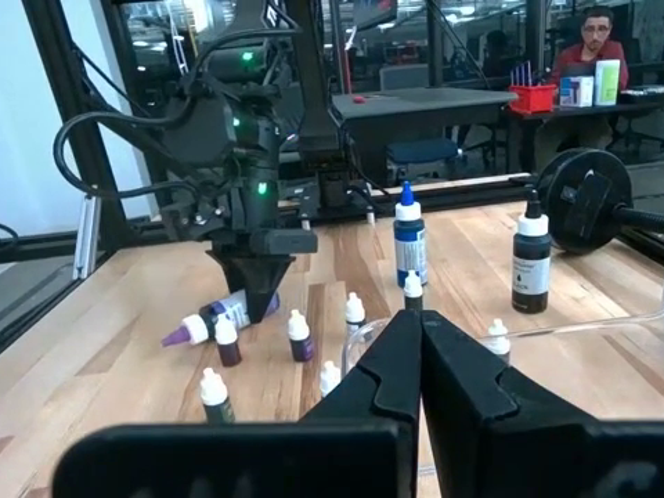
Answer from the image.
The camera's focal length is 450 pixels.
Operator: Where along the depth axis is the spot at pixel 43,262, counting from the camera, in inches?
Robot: 30 in
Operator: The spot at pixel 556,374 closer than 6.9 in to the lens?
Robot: no
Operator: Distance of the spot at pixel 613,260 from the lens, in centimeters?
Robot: 50 cm
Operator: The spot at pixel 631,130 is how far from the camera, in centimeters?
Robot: 324 cm
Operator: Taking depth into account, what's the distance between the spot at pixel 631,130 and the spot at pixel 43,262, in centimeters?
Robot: 383 cm
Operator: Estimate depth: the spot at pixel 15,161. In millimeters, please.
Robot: 2863 mm
